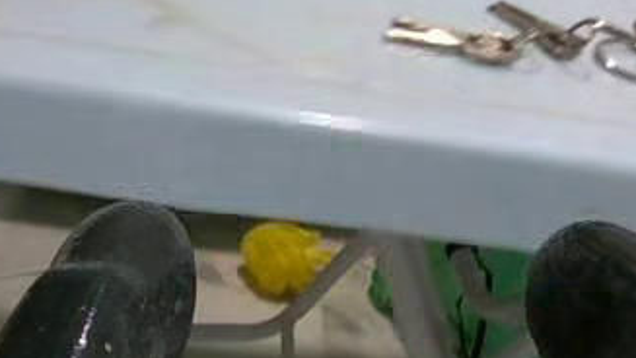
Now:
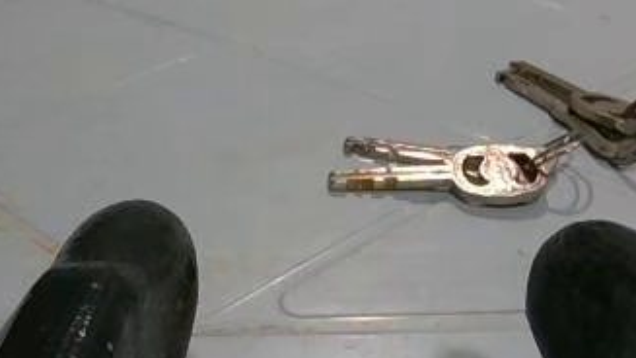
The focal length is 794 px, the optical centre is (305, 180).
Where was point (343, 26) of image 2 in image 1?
out of view
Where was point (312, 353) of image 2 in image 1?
[381, 100]
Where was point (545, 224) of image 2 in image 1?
[513, 76]
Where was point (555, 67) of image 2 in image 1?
[528, 8]
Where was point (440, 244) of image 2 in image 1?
[452, 72]
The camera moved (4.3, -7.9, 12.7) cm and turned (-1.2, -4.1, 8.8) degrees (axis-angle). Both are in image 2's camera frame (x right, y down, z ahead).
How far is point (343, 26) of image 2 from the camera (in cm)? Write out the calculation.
Same point in image 1: out of view, so can't triangulate
Depth by eye: about 31.6 cm
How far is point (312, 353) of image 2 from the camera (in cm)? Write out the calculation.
Same point in image 1: (381, 100)
Lens distortion: small
Without the rotation = (381, 100) rotated by (1.2, 4.1, -8.8) degrees = (424, 67)
Shift in y = 67 - 353 = -286 px
Pixels from centre = 67 - 180 = -113 px
Depth = (focal length * move down - pixels from centre * move ahead) / shift = (794 * (-7.9) - (-113) * 12.7) / (-286) = (-6272.6 - (-1435.1)) / (-286) = -4837.5 / (-286) = 16.9 cm
